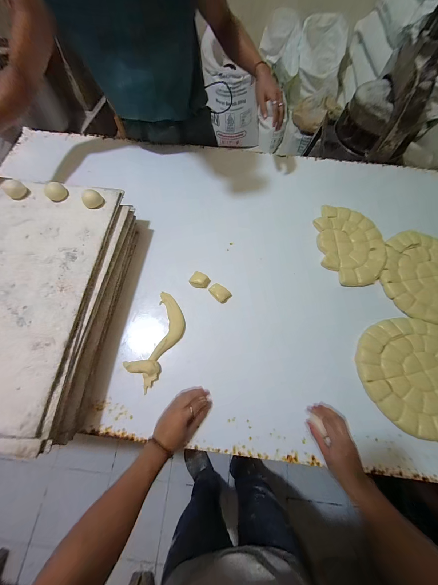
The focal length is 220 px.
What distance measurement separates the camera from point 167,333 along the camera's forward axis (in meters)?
0.60

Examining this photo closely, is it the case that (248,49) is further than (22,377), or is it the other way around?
(248,49)

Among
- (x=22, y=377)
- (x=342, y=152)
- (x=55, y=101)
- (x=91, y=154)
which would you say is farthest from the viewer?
(x=55, y=101)

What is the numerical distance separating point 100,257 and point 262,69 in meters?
0.69

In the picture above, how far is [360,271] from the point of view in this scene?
62.6 centimetres

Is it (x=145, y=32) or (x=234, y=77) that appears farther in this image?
(x=234, y=77)

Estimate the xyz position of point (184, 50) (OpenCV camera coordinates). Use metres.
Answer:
(-0.098, -0.684, 0.610)

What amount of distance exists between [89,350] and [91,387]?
0.296 ft

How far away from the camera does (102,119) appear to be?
193.2 cm

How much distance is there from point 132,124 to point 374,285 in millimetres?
1020

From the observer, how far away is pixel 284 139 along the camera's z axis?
166.0cm

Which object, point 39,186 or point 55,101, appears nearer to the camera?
point 39,186

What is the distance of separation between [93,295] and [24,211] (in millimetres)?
319

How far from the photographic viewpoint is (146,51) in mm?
583

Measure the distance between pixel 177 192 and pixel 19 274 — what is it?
0.52 m

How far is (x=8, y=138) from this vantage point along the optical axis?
877 mm

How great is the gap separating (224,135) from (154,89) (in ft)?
4.41

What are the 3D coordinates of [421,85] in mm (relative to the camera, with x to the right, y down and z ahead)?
(651, -667, 696)

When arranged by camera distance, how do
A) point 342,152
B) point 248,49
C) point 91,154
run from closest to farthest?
point 248,49 < point 91,154 < point 342,152

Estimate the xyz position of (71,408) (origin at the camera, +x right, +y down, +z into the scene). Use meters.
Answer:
(-0.303, 0.237, 0.443)

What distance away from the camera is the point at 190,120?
0.79 meters

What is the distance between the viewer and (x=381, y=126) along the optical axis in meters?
0.81

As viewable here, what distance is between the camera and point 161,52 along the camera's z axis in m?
0.59
